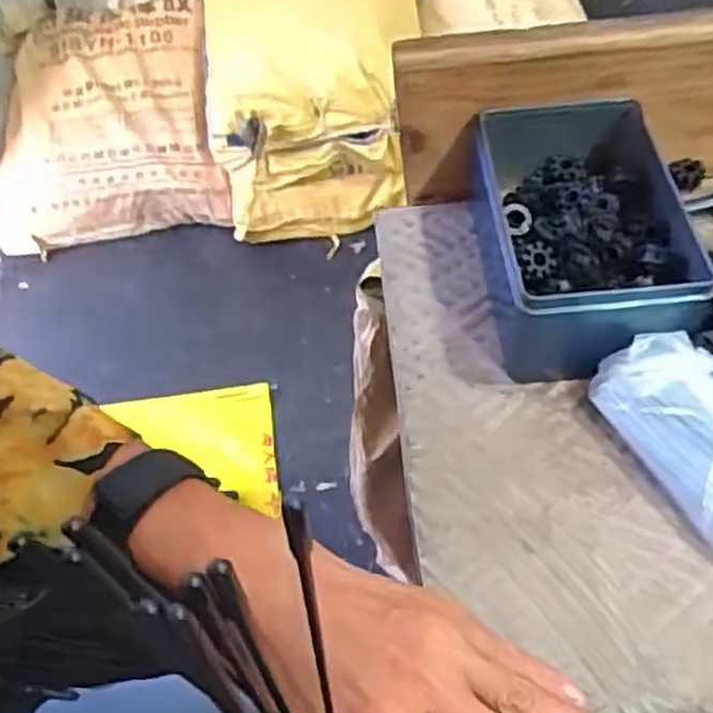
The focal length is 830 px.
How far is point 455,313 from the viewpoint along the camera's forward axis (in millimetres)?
466

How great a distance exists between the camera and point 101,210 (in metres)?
1.588

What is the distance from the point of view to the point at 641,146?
1.525 ft

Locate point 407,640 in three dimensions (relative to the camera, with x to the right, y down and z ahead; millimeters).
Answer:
(20, 110, 313)

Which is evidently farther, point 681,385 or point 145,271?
point 145,271

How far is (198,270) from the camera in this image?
162.7 cm

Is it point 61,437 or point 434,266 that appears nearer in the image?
point 61,437

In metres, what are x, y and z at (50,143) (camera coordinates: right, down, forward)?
(-0.583, -0.403, 1.627)

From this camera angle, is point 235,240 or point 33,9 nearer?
point 235,240

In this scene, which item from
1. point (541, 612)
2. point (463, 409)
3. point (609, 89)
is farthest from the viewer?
point (609, 89)

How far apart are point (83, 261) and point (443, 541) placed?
141.9cm

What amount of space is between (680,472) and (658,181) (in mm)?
172

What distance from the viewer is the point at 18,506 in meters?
0.364

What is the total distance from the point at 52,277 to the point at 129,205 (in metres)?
0.216

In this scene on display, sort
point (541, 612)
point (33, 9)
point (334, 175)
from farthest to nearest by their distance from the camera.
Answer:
point (33, 9)
point (334, 175)
point (541, 612)

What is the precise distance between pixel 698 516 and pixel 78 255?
1.490 meters

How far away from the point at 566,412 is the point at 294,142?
114.8 centimetres

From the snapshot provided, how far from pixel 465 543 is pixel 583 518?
5.6cm

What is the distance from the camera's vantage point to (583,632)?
346mm

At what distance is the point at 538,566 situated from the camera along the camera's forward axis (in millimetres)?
366

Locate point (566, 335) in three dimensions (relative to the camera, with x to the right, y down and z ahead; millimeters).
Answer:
(110, -11, 430)

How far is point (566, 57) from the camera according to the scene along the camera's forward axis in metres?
0.454

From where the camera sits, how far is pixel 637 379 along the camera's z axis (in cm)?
39.1
